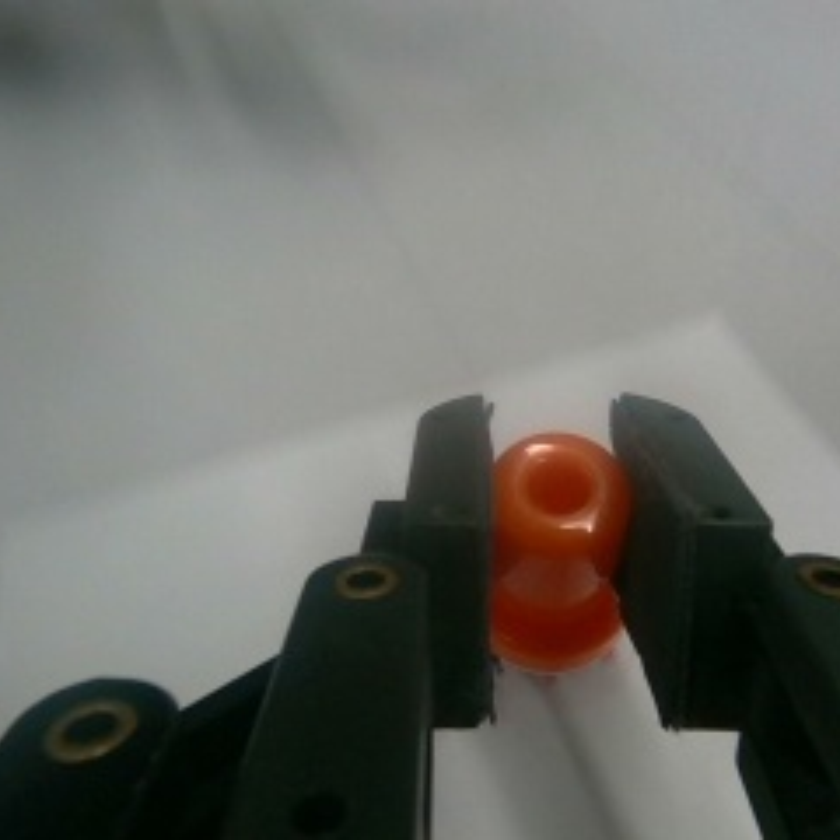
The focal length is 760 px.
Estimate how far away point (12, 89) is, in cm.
23.0
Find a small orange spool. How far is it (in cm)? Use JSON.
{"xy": [561, 488], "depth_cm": 9.1}
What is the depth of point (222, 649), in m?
0.119
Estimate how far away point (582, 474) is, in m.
0.091
